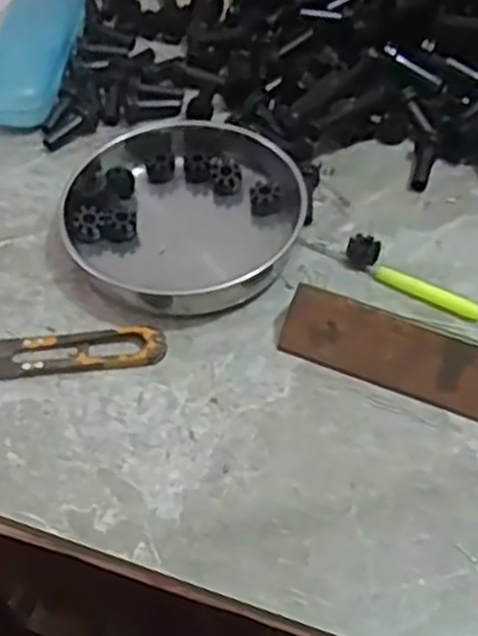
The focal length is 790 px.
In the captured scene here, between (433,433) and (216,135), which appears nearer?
(433,433)

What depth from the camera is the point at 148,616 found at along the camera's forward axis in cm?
104.8

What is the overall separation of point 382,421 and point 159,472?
0.389ft

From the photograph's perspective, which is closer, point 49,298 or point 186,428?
point 186,428

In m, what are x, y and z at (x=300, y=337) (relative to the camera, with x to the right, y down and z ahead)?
(0.032, 0.012, 0.432)

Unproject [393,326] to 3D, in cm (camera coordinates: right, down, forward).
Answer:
(7.9, 0.6, 41.7)

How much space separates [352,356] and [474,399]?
2.58 inches

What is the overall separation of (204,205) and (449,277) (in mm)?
162

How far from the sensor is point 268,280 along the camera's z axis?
46.9cm

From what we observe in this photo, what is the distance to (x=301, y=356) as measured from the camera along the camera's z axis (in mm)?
432

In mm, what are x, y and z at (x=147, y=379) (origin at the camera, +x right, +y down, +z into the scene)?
(-49, 34, 423)

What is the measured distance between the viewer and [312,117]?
0.533 m

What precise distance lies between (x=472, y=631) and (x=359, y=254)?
22.5cm

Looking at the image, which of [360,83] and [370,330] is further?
[360,83]

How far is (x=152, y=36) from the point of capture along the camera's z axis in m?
0.637

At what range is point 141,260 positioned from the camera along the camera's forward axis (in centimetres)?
48.6

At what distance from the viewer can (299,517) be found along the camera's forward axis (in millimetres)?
371

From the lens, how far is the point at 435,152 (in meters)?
0.533

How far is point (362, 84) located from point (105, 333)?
0.239 m

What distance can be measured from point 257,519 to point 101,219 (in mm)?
217

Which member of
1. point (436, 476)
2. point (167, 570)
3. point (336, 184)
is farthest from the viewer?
point (336, 184)

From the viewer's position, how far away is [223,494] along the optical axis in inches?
14.94

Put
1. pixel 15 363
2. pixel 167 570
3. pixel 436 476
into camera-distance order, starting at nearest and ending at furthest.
pixel 167 570 → pixel 436 476 → pixel 15 363
